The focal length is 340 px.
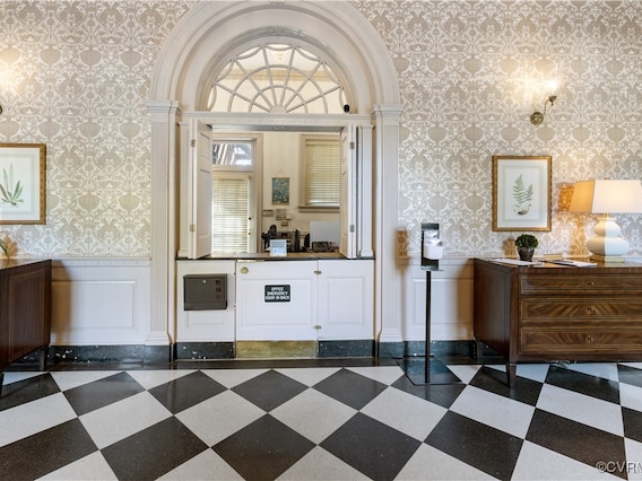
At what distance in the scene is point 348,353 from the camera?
3.32 meters

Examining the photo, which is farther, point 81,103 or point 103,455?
point 81,103

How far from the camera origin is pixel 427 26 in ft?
11.0

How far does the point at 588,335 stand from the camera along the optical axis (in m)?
2.82

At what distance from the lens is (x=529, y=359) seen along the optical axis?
110 inches

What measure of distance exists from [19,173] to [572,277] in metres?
4.83

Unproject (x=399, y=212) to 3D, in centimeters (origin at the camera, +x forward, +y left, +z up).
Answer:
(336, -76, 27)

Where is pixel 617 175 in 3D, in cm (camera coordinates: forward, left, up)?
(351, -290, 64)

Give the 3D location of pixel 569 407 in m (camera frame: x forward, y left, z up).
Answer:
(2.49, -1.73, -1.17)

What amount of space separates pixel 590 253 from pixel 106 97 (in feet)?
16.0

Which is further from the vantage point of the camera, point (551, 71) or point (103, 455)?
point (551, 71)

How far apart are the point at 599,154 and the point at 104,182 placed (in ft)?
15.6

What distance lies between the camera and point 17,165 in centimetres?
301

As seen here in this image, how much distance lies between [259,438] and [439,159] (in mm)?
2828

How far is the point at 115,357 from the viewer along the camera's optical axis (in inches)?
122

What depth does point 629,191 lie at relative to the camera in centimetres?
304

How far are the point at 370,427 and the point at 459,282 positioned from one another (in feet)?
5.96

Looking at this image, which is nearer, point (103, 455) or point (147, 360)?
point (103, 455)

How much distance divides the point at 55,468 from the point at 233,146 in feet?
18.0

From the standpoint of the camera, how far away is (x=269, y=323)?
3257 millimetres

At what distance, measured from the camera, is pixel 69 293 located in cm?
307
